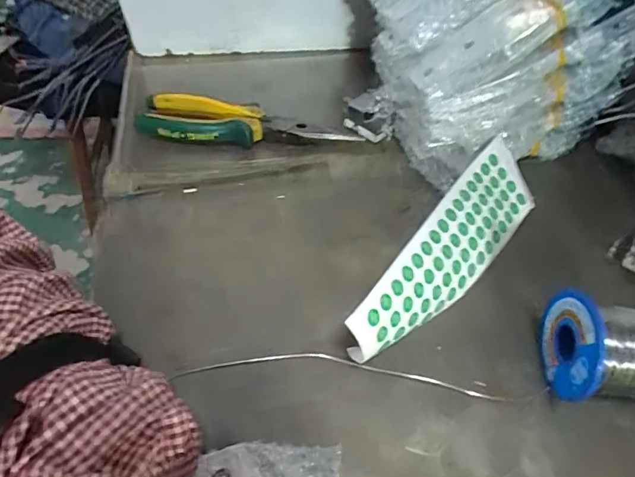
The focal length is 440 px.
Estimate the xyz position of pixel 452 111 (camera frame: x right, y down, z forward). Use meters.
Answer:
(0.105, -0.098, 0.343)

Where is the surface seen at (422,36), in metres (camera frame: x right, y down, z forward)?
(0.084, -0.162, 0.355)

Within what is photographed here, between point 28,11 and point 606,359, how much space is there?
3.814ft

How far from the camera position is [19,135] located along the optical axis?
60.74 inches

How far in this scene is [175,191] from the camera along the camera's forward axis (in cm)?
36.1

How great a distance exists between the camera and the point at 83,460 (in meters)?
0.170

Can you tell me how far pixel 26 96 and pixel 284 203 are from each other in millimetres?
398

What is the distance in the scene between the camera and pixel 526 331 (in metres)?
0.300

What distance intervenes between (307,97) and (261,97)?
0.051 meters

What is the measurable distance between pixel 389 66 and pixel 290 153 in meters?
0.121

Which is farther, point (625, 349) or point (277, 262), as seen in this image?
point (277, 262)

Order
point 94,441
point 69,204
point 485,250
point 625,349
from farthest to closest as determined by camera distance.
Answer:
1. point 69,204
2. point 485,250
3. point 625,349
4. point 94,441

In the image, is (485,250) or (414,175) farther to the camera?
(414,175)

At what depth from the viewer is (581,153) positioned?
1.368ft

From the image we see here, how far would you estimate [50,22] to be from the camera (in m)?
0.904

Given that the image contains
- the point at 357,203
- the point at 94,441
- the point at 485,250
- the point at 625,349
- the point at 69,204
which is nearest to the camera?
the point at 94,441

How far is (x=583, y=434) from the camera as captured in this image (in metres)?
0.255

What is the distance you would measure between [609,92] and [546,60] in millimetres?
74

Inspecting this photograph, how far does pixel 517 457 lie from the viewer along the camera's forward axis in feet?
0.805

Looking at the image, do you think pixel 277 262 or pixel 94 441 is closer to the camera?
pixel 94 441

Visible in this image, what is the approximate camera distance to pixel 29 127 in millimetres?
1527

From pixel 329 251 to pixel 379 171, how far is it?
0.090 m

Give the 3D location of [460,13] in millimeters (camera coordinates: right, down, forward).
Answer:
(115, -181, 358)
